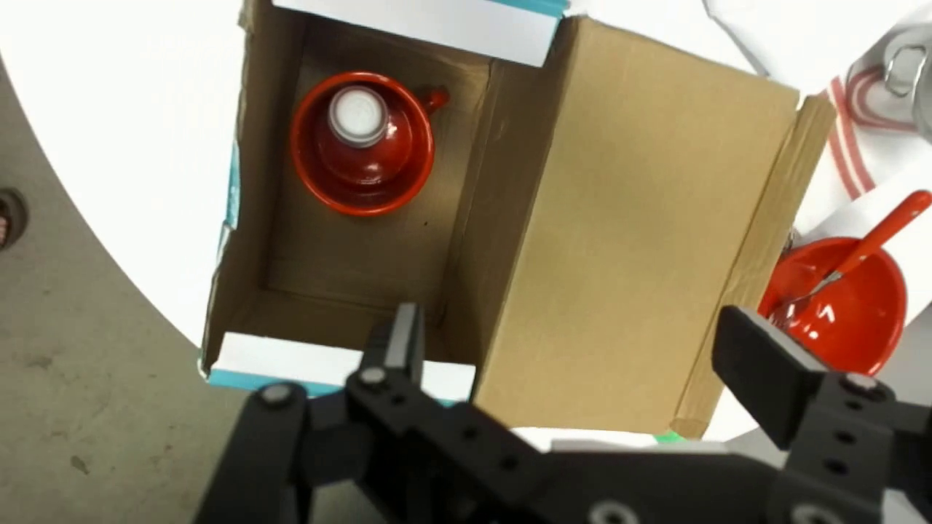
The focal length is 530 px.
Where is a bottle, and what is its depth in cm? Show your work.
Pixel: (357, 116)
Edges: (358, 86), (358, 148)
Size in pixels = 148 - 86 = 62 px
True size ≈ 4.1 cm
Depth = focal length × true size / size in pixels = 530 × 4.1 / 62 = 35.0 cm
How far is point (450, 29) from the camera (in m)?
0.26
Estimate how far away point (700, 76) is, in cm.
26.5
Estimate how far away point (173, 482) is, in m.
1.28
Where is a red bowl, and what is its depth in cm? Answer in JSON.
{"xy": [866, 342], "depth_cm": 49.9}
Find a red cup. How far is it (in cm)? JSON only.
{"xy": [408, 164], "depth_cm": 38.2}
